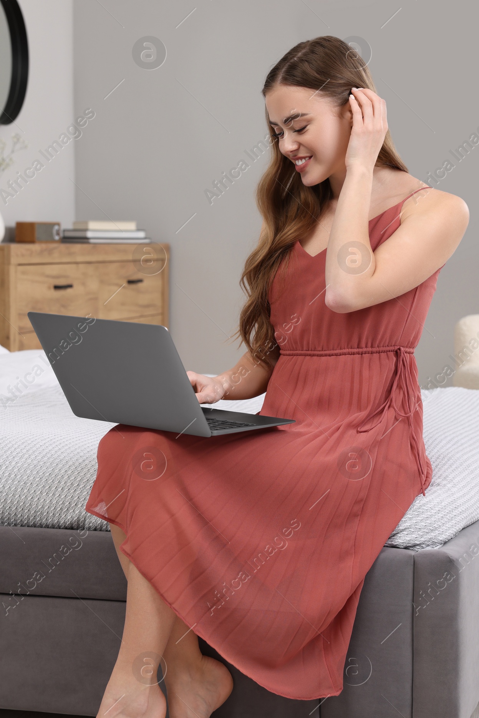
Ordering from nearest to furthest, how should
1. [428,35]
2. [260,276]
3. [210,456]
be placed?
[210,456] → [260,276] → [428,35]

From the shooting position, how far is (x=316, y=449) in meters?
1.39

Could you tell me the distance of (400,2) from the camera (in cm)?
419

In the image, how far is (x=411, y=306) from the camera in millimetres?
1493

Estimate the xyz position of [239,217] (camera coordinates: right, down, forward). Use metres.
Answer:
(0.00, -0.70, 4.59)

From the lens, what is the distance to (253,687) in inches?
56.6

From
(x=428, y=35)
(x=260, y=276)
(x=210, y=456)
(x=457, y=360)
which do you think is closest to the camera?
(x=210, y=456)

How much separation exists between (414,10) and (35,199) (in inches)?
76.6

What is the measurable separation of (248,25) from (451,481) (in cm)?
349

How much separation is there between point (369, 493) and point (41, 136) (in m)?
3.50

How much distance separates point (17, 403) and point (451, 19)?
9.79 feet

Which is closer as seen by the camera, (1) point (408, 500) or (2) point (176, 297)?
(1) point (408, 500)

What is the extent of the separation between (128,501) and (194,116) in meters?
3.52

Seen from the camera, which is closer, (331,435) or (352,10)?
(331,435)

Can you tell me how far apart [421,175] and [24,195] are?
1830 millimetres

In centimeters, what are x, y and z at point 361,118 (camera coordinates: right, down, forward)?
(19, -38, 147)

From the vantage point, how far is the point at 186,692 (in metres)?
1.41

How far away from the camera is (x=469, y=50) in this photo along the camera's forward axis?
4122 mm

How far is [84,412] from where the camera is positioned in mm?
1459

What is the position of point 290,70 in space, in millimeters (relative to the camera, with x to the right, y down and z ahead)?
(83, -469, 1509)

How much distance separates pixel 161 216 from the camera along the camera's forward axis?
15.5 ft

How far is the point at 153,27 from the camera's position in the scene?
4.58 metres
